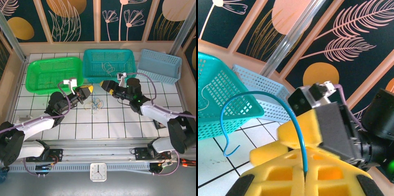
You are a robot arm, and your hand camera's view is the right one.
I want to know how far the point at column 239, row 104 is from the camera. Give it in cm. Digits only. 46.1
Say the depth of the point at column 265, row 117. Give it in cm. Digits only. 60.4
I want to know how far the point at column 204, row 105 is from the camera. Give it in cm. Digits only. 45.7
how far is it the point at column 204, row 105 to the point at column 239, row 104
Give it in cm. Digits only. 9.5
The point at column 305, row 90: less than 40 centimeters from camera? Yes
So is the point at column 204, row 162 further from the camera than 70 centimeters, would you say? No
